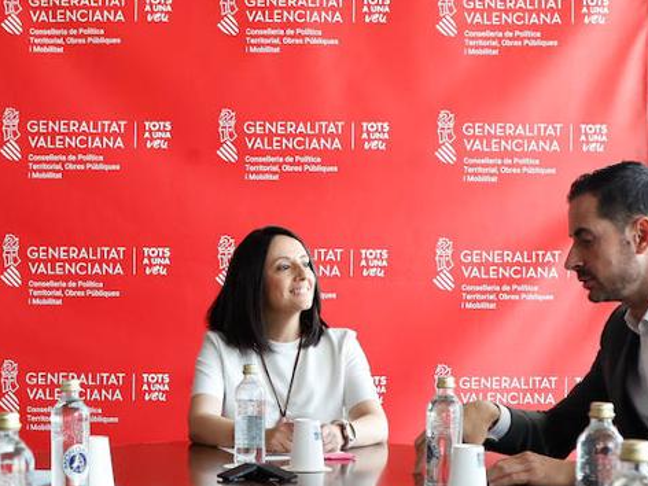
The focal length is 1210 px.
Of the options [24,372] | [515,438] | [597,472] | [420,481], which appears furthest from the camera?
[24,372]

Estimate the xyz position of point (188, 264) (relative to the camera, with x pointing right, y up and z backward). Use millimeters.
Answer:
(-515, -82, -4574)

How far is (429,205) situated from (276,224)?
58 centimetres

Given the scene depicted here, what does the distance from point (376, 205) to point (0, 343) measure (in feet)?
4.99

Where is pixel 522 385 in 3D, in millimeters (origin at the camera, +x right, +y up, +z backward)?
(742, -535, -4568)

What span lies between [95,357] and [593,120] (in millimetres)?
2090

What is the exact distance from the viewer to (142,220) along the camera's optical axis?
4581mm

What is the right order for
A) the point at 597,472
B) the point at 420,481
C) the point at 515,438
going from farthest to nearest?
the point at 515,438 → the point at 420,481 → the point at 597,472

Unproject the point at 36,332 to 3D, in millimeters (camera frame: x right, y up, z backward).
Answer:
(-1091, -341, -4528)

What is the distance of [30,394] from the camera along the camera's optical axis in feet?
14.8

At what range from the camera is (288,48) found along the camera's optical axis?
465 centimetres

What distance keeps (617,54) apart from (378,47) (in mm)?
900

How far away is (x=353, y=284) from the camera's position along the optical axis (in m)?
4.58

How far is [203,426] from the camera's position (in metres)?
3.26

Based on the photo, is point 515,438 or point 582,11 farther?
point 582,11

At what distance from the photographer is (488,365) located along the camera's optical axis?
4588 mm

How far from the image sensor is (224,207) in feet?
15.1

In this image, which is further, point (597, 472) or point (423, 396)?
point (423, 396)

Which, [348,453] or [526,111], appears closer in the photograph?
[348,453]

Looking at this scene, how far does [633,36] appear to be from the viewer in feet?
15.3

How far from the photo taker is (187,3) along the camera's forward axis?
15.2ft

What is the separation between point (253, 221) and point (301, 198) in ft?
0.66

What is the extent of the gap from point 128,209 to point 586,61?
1.82 meters
